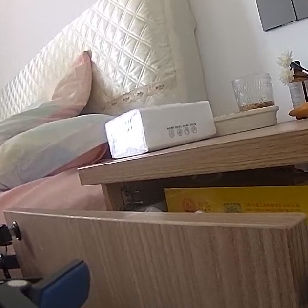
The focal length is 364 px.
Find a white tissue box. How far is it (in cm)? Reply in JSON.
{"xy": [160, 128], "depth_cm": 47.3}
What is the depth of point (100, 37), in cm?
93.4
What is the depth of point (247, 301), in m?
0.124
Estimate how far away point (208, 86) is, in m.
0.888
